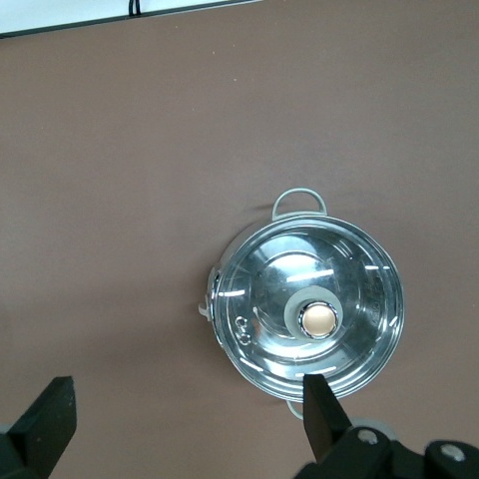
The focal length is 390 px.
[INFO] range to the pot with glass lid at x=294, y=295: 0.469 metres
